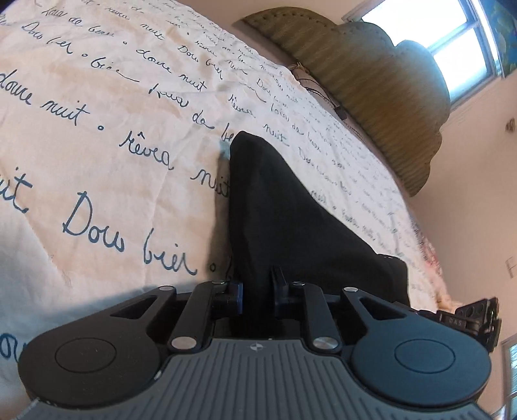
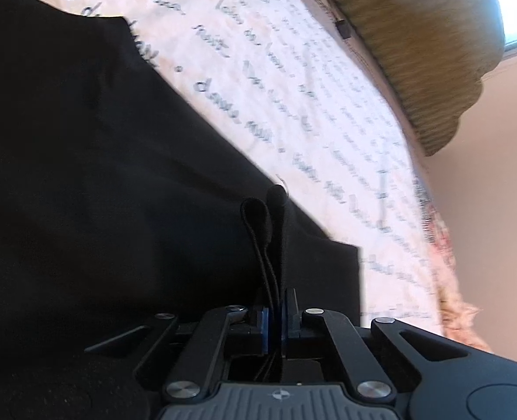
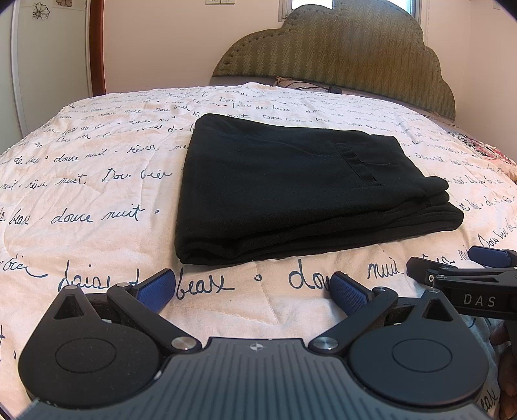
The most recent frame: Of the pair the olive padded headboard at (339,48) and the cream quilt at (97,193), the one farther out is the olive padded headboard.
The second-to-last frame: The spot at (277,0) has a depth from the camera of 44.2 centimeters.
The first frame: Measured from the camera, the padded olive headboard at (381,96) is 120.7 centimeters away.
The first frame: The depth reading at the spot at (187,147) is 16.8 centimeters.
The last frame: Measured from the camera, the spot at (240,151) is 22.1 centimeters away.
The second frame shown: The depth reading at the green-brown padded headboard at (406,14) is 116.9 centimeters.
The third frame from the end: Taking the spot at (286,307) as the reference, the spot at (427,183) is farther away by 174.9 centimeters.
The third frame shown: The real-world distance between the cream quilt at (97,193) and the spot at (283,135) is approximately 20.8 centimeters.
